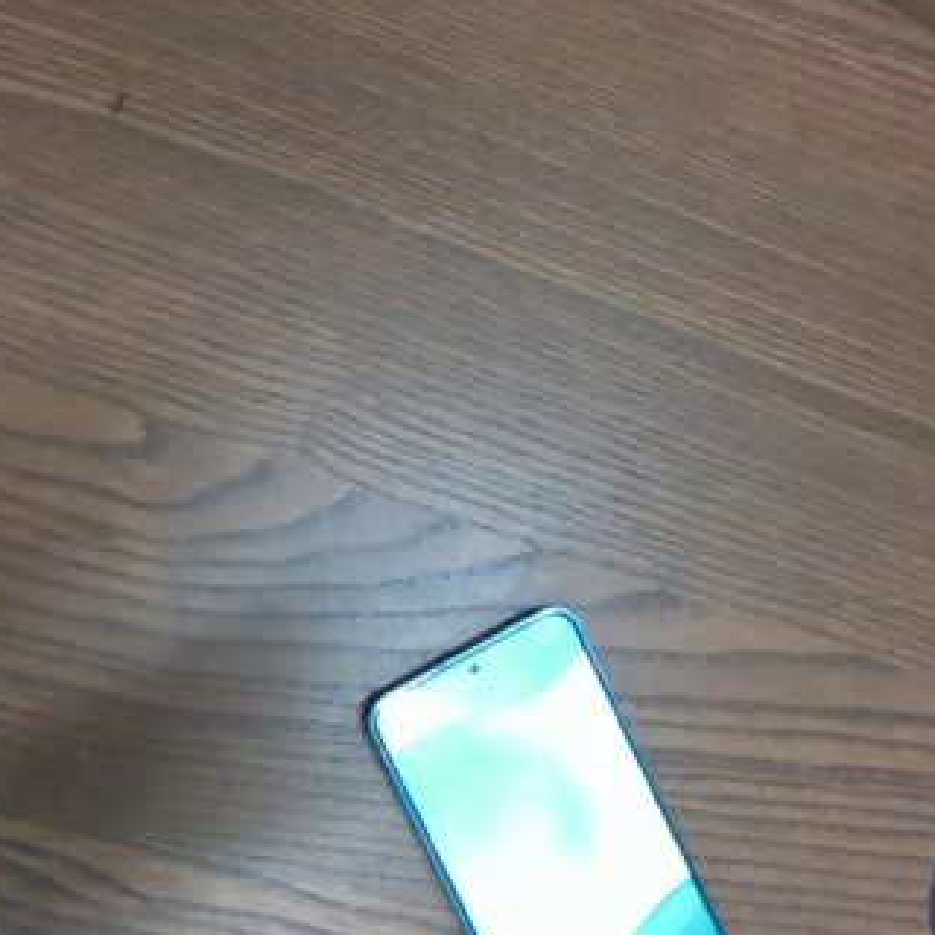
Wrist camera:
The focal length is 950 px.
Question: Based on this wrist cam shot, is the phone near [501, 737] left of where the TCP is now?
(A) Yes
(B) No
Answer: (B)

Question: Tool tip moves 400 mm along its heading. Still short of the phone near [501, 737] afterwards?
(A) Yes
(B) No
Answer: (B)

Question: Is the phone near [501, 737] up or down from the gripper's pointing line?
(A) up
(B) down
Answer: (B)

